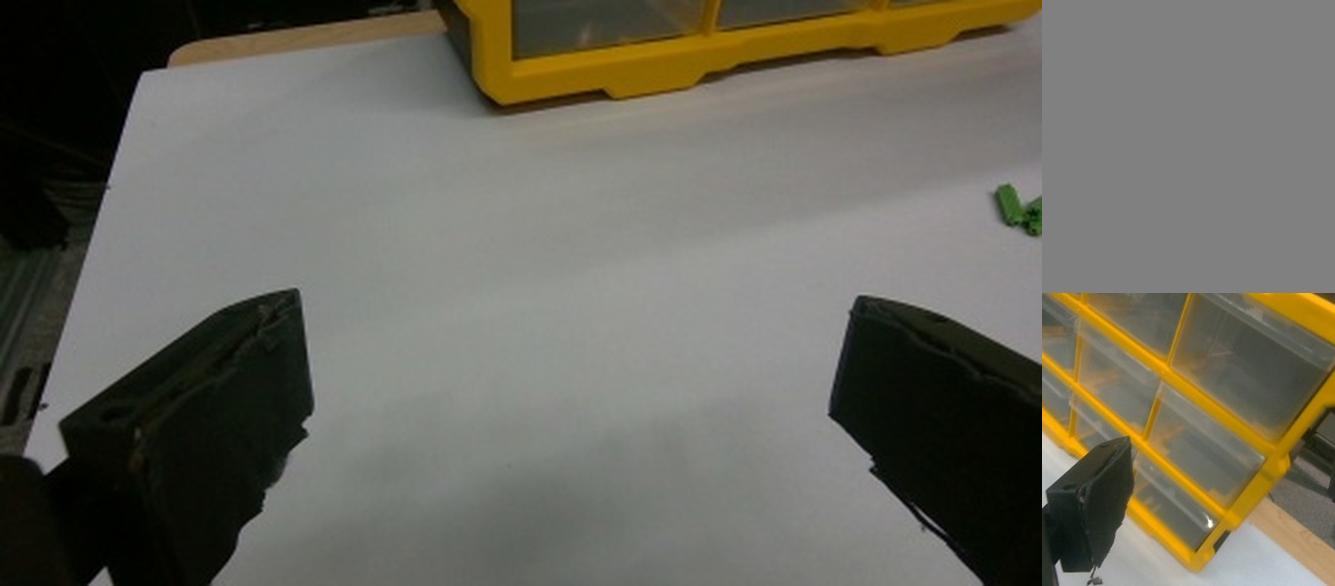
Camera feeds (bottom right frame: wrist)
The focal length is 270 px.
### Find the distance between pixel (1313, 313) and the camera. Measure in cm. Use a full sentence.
The range from the camera to pixel (1313, 313) is 14.9 cm.

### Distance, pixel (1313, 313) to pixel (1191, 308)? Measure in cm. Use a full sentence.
The estimated distance from pixel (1191, 308) to pixel (1313, 313) is 9.4 cm.

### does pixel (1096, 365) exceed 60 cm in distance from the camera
no

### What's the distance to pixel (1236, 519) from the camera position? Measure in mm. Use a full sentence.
From where the picture was taken, pixel (1236, 519) is about 248 mm away.

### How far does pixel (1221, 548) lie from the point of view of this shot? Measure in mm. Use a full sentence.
From the viewpoint of this photo, pixel (1221, 548) is 372 mm away.

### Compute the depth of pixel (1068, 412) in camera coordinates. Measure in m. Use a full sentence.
Measured from the camera, pixel (1068, 412) is 0.377 m away.

